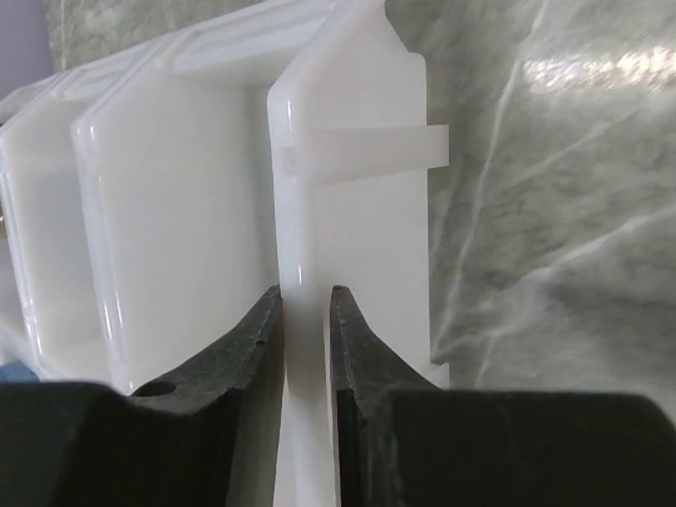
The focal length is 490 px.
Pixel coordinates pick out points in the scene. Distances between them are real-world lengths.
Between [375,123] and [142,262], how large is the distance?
0.399ft

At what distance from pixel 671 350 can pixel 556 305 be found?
33 mm

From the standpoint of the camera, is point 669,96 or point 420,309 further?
point 420,309

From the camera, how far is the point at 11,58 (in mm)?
413

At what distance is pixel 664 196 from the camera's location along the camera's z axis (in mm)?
137

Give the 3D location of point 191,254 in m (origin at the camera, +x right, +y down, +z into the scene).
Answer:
(-0.068, 0.000, 0.227)

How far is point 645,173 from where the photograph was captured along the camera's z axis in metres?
0.14

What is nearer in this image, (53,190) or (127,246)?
(127,246)

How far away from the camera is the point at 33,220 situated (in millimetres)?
283

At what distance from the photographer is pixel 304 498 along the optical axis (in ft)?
0.48

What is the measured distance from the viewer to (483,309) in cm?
18.1

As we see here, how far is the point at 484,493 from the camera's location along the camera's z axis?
0.098 ft

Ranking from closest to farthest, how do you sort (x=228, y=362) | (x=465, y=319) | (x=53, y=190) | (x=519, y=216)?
(x=228, y=362), (x=519, y=216), (x=465, y=319), (x=53, y=190)

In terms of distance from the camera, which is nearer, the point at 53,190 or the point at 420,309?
the point at 420,309

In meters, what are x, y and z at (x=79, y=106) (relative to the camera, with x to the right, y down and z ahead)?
(-0.154, -0.088, 0.286)

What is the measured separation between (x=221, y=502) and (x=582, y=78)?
144mm

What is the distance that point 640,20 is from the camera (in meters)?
0.13

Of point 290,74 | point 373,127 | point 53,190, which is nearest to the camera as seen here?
point 290,74

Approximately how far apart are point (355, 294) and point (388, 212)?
30 millimetres

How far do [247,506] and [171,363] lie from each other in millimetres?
165

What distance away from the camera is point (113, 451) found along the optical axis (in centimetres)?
3.7

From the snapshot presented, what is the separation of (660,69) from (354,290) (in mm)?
103

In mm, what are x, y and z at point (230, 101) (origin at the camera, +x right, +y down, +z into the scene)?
(-51, -71, 228)
